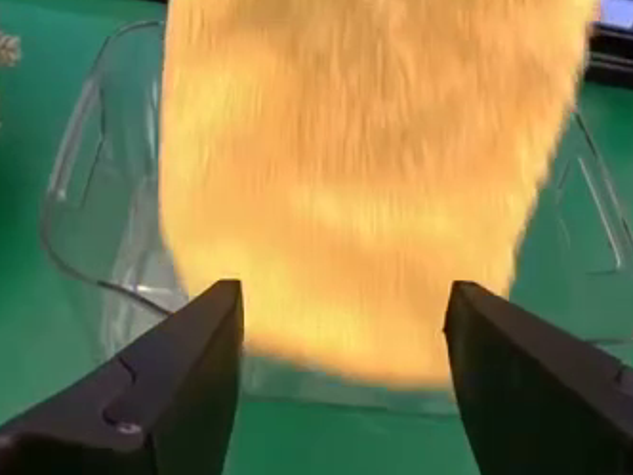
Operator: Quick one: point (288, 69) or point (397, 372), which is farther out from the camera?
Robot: Point (397, 372)
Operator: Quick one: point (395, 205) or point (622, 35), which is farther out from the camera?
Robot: Point (622, 35)
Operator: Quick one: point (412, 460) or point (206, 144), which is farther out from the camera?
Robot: Point (412, 460)
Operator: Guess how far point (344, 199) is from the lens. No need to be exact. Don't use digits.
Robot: Seventeen centimetres
